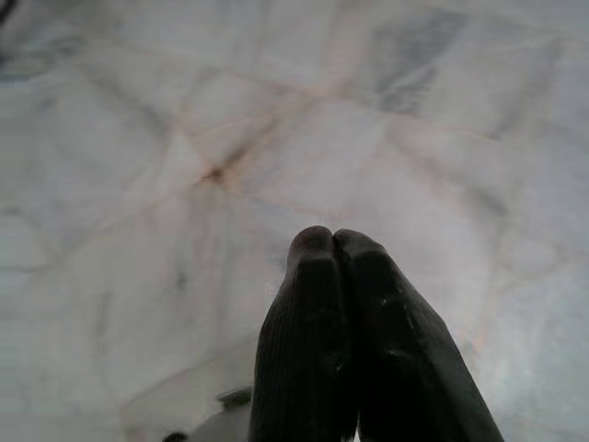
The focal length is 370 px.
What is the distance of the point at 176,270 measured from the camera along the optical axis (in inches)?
29.22

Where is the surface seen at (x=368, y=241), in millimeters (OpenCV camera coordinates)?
(16, 5, 82)

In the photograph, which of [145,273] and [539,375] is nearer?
[539,375]

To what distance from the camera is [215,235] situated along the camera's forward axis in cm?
73.5

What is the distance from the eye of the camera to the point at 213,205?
75.2cm

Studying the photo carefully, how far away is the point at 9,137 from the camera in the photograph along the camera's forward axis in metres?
0.848

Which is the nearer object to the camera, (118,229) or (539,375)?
(539,375)

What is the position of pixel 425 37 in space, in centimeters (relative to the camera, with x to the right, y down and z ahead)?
(27.5, -38.8, 78.4)

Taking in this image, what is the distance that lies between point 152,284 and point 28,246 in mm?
310

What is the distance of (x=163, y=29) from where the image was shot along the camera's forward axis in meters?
0.843

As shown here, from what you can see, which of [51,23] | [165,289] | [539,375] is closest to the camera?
[539,375]

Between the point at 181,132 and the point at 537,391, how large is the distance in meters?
0.809

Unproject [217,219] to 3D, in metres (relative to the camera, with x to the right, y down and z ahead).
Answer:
(-0.157, 0.000, 0.742)

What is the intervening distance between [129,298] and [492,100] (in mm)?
851

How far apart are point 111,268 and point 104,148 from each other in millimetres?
264

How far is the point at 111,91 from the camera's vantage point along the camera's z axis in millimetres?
831

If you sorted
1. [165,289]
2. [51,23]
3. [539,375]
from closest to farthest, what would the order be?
1. [539,375]
2. [165,289]
3. [51,23]

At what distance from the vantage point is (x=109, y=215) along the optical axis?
0.792 meters

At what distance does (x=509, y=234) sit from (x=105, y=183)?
81.4 centimetres

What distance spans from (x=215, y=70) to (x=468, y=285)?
26.38 inches

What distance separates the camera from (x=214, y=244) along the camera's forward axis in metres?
0.731

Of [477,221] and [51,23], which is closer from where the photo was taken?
[477,221]

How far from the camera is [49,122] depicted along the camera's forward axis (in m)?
0.840
